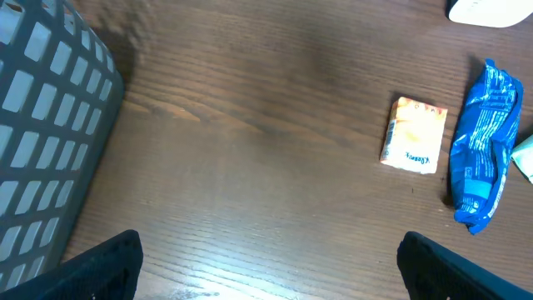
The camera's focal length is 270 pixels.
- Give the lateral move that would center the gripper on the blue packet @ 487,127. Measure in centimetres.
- It comes to 24.5 centimetres right.
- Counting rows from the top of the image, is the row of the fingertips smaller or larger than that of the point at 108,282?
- The row number is smaller for the fingertips.
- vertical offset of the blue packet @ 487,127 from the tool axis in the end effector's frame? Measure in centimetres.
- Shift 3.6 centimetres down.
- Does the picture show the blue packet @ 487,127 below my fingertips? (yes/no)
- No.
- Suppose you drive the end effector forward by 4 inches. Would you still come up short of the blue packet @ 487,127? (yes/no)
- Yes.
